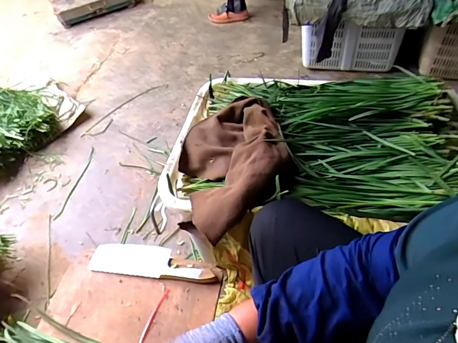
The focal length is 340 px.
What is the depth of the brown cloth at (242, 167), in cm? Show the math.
Opposite edges: (217, 113), (216, 244)
Physical size ≈ 29.6 cm
Size in the image = √((217 − 216)² + (244 − 113)²) = 131 px
Distance from the camera = focal length × physical size / size in the image = 340 × 29.6 / 131 = 76.8 cm
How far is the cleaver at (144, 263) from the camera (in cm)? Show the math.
Opposite edges: (88, 263), (215, 276)
Physical size ≈ 27.3 cm
Size in the image = √((215 − 88)² + (276 − 263)²) = 128 px
Distance from the camera = focal length × physical size / size in the image = 340 × 27.3 / 128 = 72.5 cm
